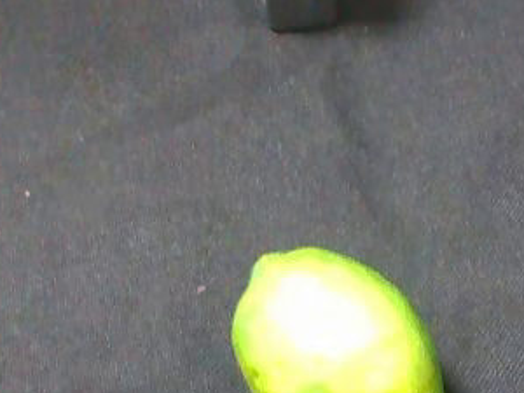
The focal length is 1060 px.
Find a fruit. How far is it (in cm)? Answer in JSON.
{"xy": [332, 348], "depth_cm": 34.5}
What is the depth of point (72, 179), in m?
0.458
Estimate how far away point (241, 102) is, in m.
0.483
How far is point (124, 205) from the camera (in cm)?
45.1
